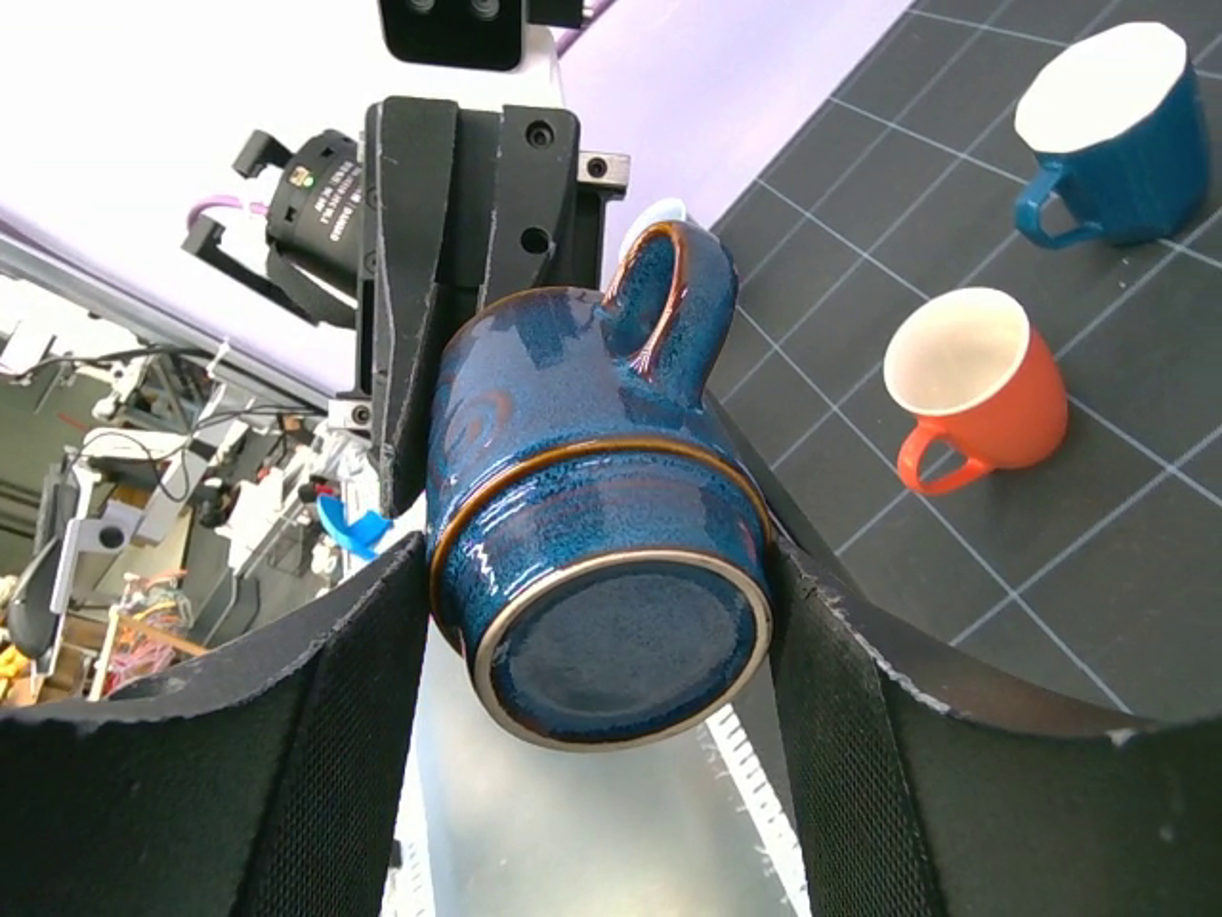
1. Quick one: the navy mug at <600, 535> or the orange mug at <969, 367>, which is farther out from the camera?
The orange mug.
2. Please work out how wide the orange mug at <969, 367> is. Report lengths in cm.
8.3 centimeters.
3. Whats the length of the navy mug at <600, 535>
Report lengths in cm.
9.5 centimeters.
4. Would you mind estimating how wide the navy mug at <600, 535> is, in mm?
56 millimeters.
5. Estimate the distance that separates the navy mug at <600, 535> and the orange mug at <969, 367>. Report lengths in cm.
41.8 centimeters.
